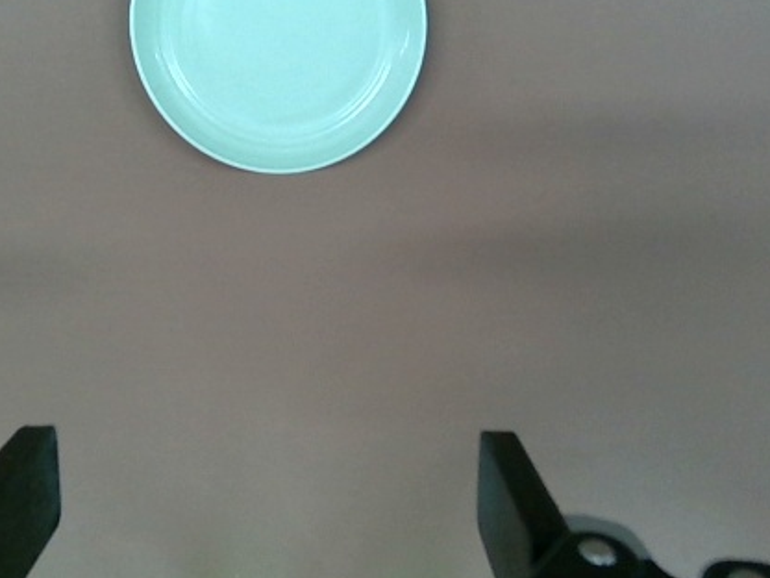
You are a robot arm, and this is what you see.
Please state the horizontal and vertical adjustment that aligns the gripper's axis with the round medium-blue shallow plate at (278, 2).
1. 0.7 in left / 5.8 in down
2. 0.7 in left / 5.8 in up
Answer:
2
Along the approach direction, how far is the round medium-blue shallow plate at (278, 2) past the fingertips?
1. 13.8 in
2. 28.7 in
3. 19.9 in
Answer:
1
